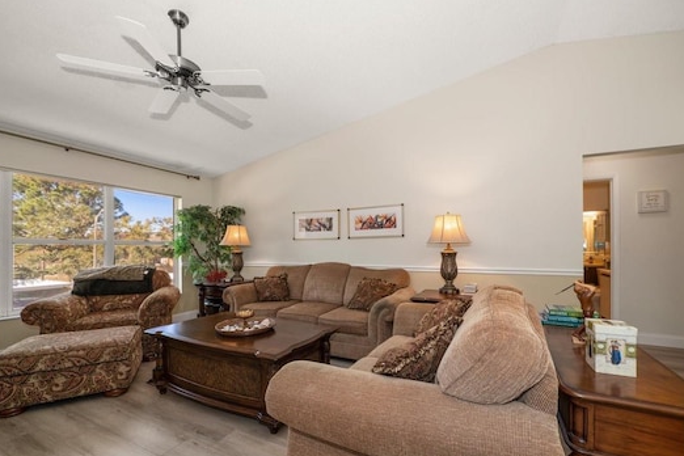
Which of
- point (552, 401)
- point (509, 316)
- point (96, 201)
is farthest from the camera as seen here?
point (96, 201)

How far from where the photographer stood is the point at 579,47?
9.07 feet

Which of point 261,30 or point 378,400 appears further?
point 261,30

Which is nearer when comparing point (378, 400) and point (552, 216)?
point (378, 400)

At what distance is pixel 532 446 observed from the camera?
0.77 metres

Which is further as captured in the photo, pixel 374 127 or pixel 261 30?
pixel 374 127

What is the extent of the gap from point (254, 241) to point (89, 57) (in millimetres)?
2745

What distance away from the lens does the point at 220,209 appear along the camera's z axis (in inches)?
191

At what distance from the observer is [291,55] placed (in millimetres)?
2625

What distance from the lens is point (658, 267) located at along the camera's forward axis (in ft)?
10.4

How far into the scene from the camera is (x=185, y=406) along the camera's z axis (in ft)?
7.29

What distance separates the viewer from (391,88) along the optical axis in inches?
129

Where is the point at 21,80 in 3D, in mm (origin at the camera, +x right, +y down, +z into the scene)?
(-2550, -1172, 2669)

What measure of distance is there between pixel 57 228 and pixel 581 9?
5.67m

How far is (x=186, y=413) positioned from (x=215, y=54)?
2.71m

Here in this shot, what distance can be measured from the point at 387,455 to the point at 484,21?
304cm

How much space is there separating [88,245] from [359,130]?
3.64 metres

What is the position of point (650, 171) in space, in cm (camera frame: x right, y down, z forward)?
(357, -65, 325)

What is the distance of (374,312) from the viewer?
274cm

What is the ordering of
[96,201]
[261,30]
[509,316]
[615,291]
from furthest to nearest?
[96,201] > [615,291] > [261,30] > [509,316]

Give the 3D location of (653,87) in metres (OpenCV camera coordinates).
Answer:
(2.75, -1.23, 2.51)

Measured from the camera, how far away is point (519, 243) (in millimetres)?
2954

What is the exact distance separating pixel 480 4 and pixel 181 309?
517 cm
